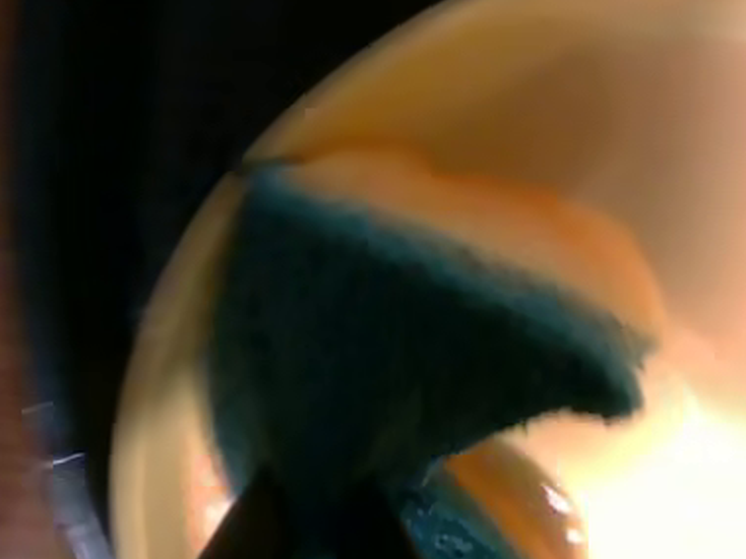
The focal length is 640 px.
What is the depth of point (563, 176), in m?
0.10
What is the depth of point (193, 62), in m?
0.10
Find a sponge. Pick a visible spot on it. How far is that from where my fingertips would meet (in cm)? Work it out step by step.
Where the fingertips would meet: at (303, 501), depth ≈ 9.5 cm
Sponge: at (437, 311), depth ≈ 9.8 cm
Ahead = object depth − fingertip depth = 9.8 − 9.5 = 0.3 cm
Right of the fingertips ≈ 2.1 cm
Down from the fingertips ≈ -2.8 cm
Straight-line distance = √(ahead² + right² + down²) = √(0.3² + 2.1² + (-2.8)²) = 3.5 cm
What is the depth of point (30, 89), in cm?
11.1
